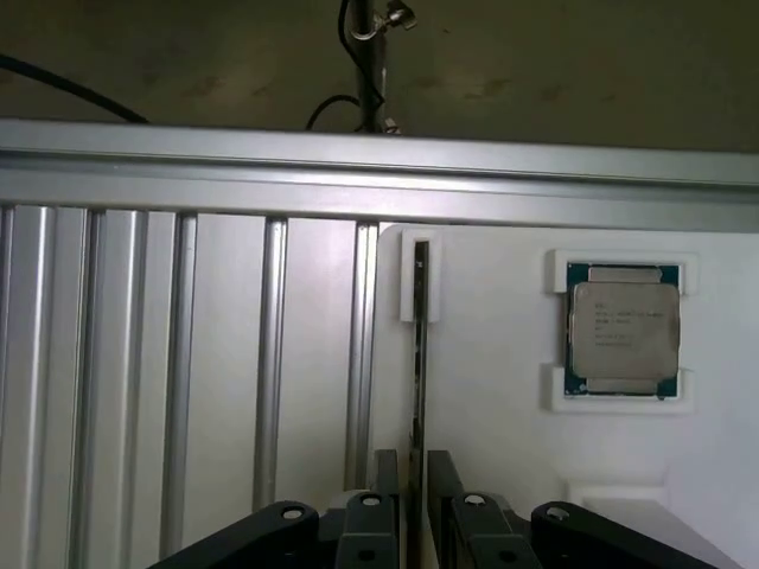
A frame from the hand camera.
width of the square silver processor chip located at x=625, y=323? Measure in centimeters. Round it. 4 cm
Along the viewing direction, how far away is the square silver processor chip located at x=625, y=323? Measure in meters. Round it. 0.18 m
